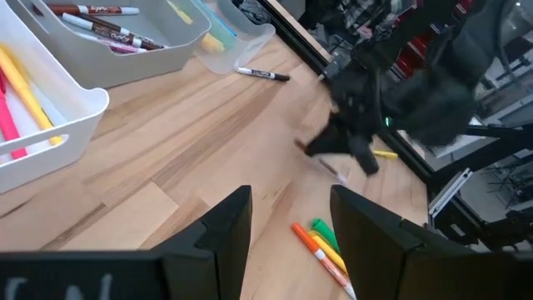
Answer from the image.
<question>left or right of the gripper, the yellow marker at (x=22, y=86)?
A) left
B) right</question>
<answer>A</answer>
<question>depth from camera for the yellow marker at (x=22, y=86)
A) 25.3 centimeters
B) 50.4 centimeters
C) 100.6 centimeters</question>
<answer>A</answer>
